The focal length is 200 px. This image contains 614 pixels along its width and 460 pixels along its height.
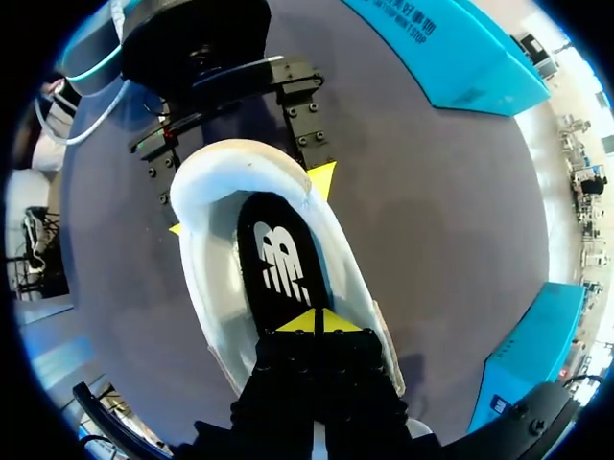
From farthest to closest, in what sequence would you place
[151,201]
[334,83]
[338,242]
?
[334,83]
[151,201]
[338,242]

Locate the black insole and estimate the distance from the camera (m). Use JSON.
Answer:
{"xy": [278, 258], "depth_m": 0.123}

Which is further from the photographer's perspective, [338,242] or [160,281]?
[160,281]

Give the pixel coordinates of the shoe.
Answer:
(206, 240)

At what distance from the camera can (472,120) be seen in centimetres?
20.8

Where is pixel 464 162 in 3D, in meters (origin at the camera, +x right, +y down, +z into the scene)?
(0.187, -0.095, 0.200)

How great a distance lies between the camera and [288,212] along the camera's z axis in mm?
117

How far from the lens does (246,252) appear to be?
0.402ft

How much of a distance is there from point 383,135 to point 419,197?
0.07 m

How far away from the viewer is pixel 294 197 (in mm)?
77

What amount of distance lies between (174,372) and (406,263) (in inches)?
11.45

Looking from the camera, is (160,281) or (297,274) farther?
(160,281)

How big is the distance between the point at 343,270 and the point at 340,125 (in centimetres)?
15.1

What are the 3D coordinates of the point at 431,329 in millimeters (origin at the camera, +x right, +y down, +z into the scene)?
(127, 108, 189)

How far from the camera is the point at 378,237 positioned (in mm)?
181

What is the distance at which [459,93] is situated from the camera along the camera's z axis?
0.15 meters

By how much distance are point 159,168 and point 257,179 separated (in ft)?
0.28

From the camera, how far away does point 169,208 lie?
0.10m

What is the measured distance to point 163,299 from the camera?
5.93 inches
